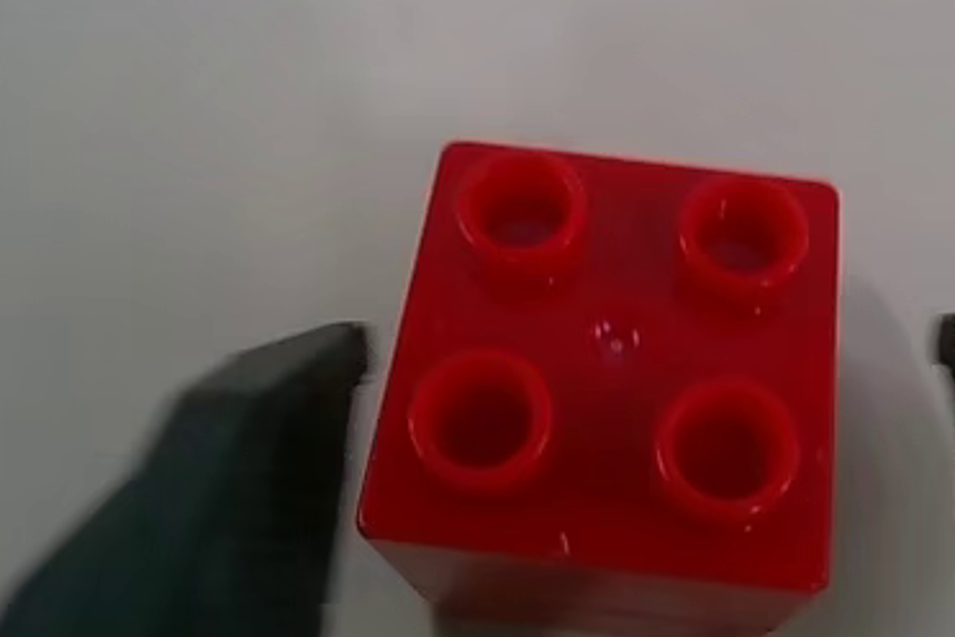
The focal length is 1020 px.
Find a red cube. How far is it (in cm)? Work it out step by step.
Location: (612, 391)
Opposite edges: (389, 370), (835, 423)
Size in the image = √((835 − 389)² + (423 − 370)²) = 449 px
Physical size ≈ 3.6 cm
Depth = focal length × physical size ÷ size in the image = 1020 × 3.6 ÷ 449 = 8.2 cm
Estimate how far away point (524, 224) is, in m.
0.091
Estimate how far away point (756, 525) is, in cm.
7.8
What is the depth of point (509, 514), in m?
0.076
